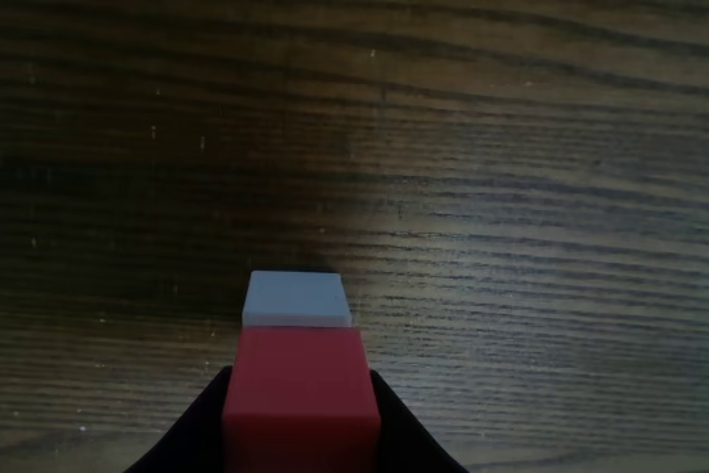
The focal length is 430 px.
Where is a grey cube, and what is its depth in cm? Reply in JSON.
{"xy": [296, 298], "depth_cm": 10.2}
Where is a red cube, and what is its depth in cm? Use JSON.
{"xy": [301, 386], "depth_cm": 7.4}
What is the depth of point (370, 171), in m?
0.12
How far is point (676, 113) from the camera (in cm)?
11.3
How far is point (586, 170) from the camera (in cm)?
11.7
